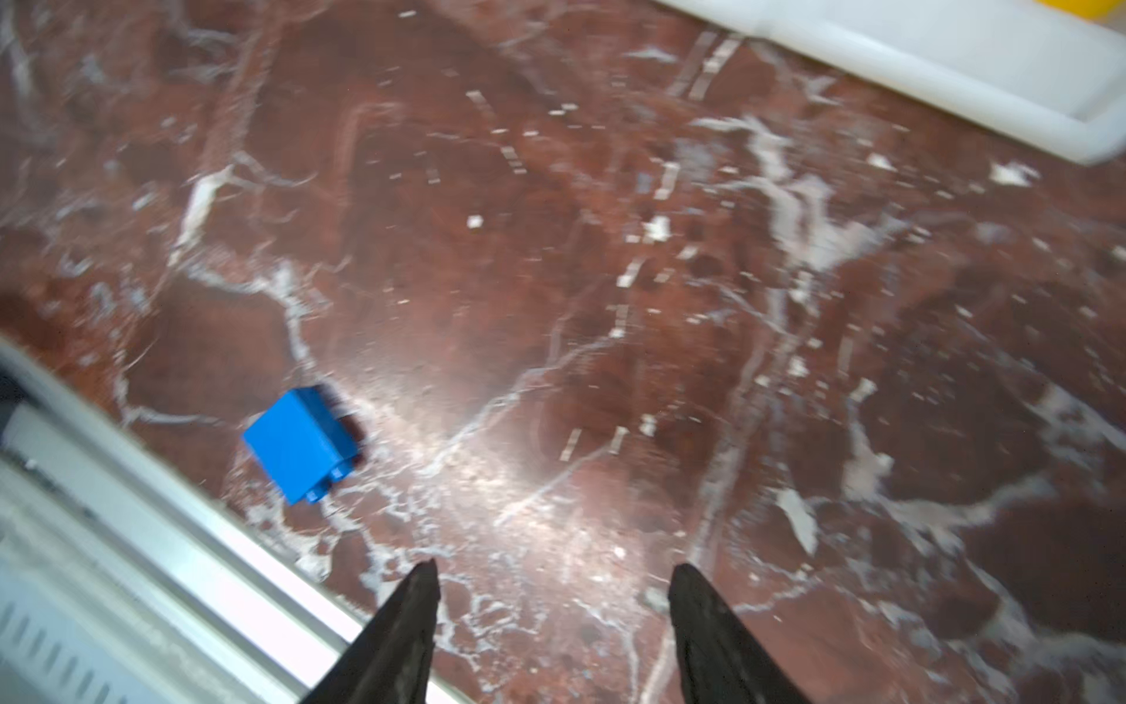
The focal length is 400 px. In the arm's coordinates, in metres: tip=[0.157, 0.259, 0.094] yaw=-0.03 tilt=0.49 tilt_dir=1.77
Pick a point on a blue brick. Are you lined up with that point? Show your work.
Blue brick: pixel (302, 446)
Where the gripper would land: (569, 474)
Error right in the picture ≈ -0.117 m
Error up in the picture ≈ 0.013 m
Picture right, in the arm's axes = (cos(yaw), sin(yaw)) = (cos(-0.03), sin(-0.03)) = (1.000, -0.030)
Picture up, in the arm's axes = (-sin(yaw), cos(yaw)) = (0.030, 1.000)
Move = error right × picture right + error up × picture up = -0.117 × (1.000, -0.030) + 0.013 × (0.030, 1.000) = (-0.117, 0.017) m
Goal = tip + move = (0.157, 0.259) + (-0.117, 0.017) = (0.040, 0.276) m
Length of the move = √((-0.117)² + 0.017²) = 0.118 m
Lined up (within 0.02 m)? 0.118 ≥ 0.02, so no
